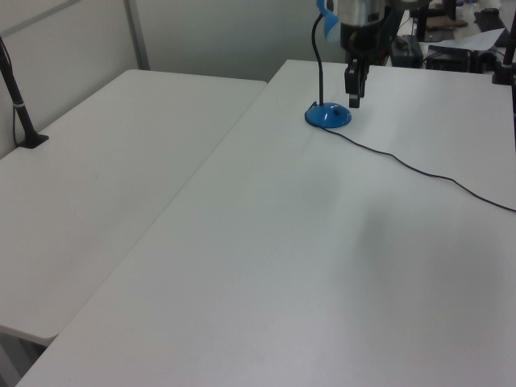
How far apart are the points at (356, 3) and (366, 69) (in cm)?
16.6
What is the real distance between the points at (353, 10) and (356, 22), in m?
0.022
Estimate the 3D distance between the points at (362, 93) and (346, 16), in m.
0.198
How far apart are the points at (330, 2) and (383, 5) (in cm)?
10.7
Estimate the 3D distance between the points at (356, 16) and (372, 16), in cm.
2.8
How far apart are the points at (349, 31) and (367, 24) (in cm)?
3.5
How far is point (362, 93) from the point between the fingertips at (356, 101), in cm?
2.5
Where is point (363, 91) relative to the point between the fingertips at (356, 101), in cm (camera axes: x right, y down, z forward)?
1.5, -2.3, 0.3
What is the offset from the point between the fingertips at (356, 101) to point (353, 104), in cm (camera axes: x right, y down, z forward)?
-1.3, 1.1, -3.0
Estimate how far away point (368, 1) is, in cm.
88.3
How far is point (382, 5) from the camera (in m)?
0.905
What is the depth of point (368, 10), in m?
0.894
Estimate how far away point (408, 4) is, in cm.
79.2
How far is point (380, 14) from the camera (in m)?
0.911
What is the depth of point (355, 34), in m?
0.936
